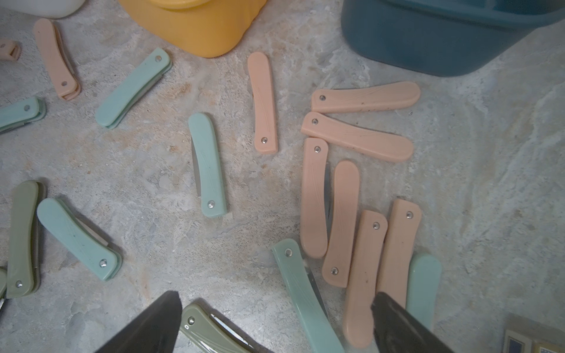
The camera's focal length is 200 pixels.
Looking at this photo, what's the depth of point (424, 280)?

Seen from the camera, point (424, 280) lies at a depth of 15.7 cm.

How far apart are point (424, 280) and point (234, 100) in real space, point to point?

Point (234, 100) lies at a distance from point (424, 280) of about 22.9 cm.

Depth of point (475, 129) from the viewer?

The distance between the lens and point (475, 129) is 18.6 cm.

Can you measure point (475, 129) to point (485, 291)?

The Euclidean distance from point (475, 129) to point (485, 291) measures 13.3 cm.

